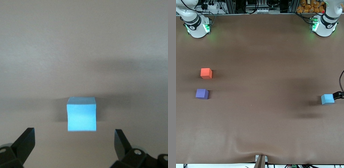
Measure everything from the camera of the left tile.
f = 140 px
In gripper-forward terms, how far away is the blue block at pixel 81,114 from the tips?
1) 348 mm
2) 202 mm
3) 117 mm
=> 3
